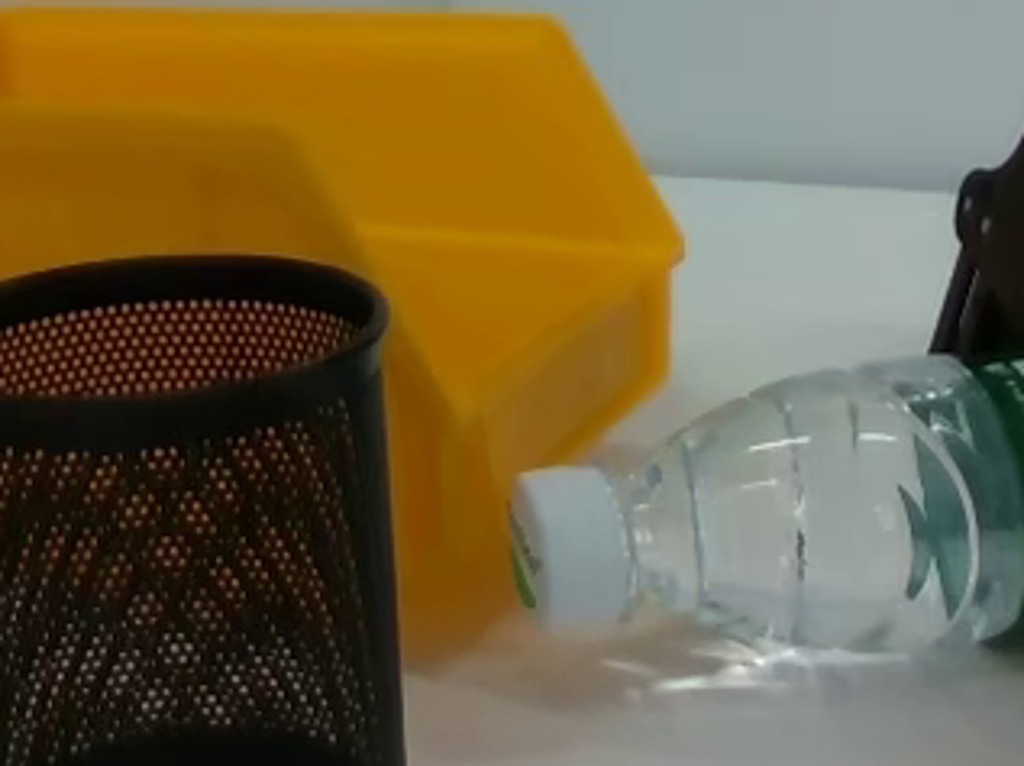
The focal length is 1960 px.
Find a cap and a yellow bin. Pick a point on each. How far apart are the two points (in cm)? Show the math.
Cap: pixel (570, 554), depth ≈ 37.5 cm
Yellow bin: pixel (450, 159), depth ≈ 51.5 cm
Gap across the image ≈ 7.8 cm
Depth gap = 51.5 - 37.5 = 14.0 cm
Total distance = sqrt(gap across the image^2 + depth gap^2) = sqrt(7.8^2 + 14.0^2) = 16.0 cm
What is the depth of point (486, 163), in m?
0.51
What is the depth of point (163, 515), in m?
0.29
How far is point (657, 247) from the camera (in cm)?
49.1
